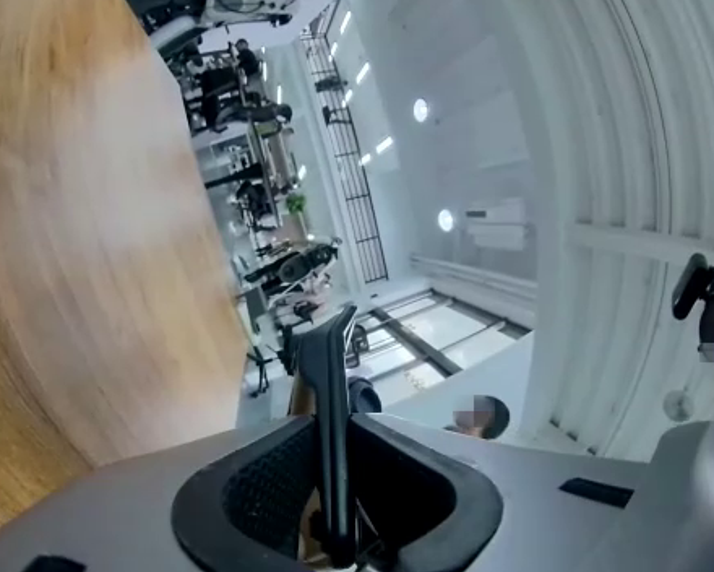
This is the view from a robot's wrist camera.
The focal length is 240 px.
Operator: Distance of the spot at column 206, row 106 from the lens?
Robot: Approx. 1.80 m
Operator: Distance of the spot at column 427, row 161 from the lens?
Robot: Approx. 5.56 m
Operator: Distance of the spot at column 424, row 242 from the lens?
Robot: Approx. 6.61 m
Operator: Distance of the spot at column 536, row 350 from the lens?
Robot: Approx. 1.92 m
